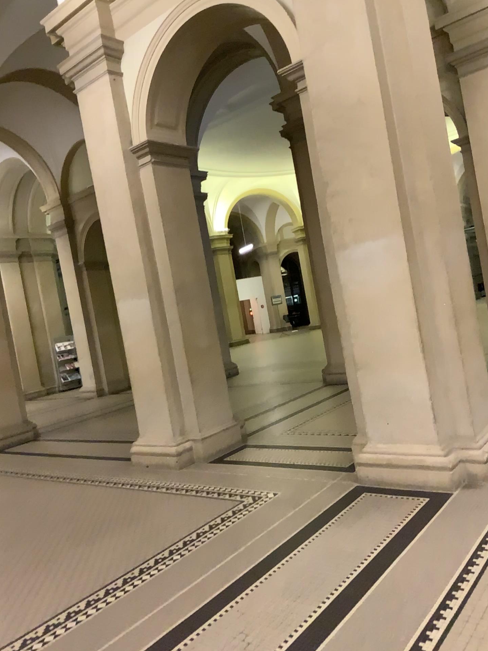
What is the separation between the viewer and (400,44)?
12.4 feet

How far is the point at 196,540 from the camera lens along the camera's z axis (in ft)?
11.6

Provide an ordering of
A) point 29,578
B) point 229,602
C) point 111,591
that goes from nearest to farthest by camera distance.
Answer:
1. point 229,602
2. point 111,591
3. point 29,578

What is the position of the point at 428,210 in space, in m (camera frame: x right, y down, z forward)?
(1.30, -0.81, 3.82)

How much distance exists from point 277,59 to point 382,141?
1.25 meters

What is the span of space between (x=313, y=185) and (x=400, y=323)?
4.03 feet

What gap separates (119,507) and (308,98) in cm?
351

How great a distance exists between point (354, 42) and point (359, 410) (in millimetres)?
2621

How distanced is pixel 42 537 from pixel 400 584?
2682 millimetres

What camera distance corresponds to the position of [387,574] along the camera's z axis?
8.87 feet

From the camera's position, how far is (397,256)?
12.3ft

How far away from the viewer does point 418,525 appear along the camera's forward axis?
3186mm

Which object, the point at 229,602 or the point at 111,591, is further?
the point at 111,591

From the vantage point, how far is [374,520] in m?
3.36

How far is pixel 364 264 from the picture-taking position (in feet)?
12.8

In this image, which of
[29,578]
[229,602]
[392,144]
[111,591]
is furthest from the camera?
[392,144]

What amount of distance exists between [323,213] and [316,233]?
21 centimetres

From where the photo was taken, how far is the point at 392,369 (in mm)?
3878

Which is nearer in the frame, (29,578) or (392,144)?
(29,578)

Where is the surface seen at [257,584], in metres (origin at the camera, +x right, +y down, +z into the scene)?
(0.07, 1.34, 2.84)

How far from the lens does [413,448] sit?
386 centimetres

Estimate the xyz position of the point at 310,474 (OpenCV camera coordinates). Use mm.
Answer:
(544, 1207, 4446)

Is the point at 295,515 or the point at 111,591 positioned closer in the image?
the point at 111,591
